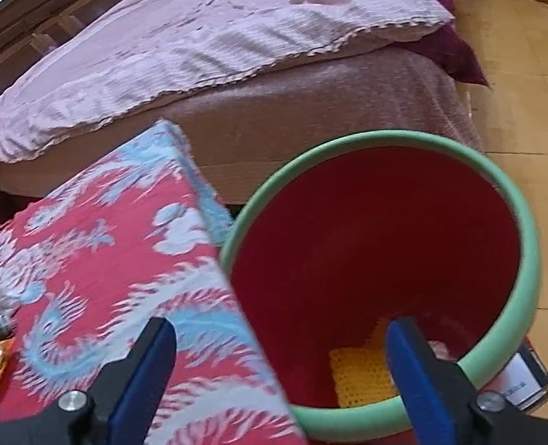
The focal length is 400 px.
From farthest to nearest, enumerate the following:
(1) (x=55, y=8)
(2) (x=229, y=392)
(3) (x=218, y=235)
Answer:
1. (1) (x=55, y=8)
2. (3) (x=218, y=235)
3. (2) (x=229, y=392)

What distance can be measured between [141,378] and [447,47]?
27.56 inches

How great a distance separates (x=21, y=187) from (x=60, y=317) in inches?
59.58

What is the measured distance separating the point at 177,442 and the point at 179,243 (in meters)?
0.150

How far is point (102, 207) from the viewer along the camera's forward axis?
382mm

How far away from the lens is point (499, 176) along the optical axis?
0.783 ft

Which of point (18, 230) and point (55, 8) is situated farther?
point (55, 8)

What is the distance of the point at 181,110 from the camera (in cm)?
82.9

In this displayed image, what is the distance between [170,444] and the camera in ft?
0.581

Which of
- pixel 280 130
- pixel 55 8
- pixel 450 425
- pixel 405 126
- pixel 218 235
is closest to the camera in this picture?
pixel 450 425

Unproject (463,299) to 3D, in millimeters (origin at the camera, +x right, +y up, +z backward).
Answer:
(202, -82, -382)

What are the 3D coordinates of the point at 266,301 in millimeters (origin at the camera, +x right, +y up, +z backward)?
(-7, -73, -362)

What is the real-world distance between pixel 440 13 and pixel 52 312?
702mm

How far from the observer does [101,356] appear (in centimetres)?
23.7

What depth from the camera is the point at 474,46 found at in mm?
1423

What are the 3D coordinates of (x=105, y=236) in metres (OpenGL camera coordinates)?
(-0.154, -0.013, -0.339)

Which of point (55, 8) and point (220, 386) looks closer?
point (220, 386)

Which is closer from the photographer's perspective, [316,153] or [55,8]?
[316,153]

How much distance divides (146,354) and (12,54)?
8.053ft

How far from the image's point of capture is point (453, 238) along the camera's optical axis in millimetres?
335

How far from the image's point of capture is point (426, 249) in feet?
1.217

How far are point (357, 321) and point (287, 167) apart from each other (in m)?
0.215

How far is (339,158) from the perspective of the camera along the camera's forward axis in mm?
340
